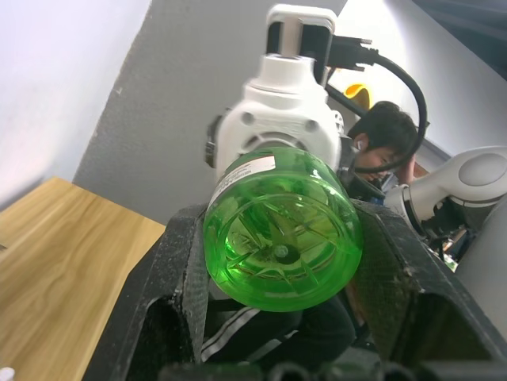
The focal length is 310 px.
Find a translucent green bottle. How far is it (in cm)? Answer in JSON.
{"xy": [283, 236], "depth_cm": 8.6}
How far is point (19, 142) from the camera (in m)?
0.416
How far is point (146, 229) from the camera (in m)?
0.594
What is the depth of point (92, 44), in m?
0.496
